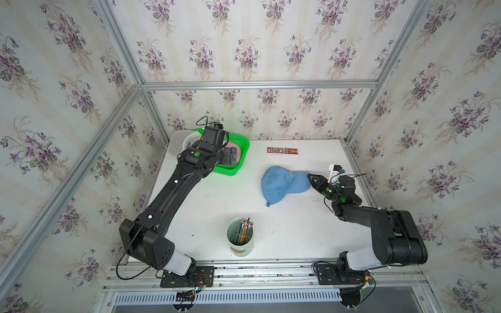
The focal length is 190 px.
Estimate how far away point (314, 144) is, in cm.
123.3
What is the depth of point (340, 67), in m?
0.935
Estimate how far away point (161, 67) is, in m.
0.915
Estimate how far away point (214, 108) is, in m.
1.096
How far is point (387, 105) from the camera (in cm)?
95.3
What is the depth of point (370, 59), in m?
0.901
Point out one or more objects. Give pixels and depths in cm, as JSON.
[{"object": "green pencil cup", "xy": [242, 251], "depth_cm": 72.6}, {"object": "coloured pencils bundle", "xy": [246, 224], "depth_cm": 69.9}]
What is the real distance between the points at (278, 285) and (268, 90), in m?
0.907
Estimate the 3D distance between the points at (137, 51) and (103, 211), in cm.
69.7
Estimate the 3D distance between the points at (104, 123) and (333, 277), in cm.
106.4
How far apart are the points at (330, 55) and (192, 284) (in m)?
1.140
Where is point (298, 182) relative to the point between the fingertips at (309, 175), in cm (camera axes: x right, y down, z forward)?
-5.2, 3.4, -0.1
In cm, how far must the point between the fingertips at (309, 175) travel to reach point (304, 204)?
13.8
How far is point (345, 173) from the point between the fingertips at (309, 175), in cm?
16.2
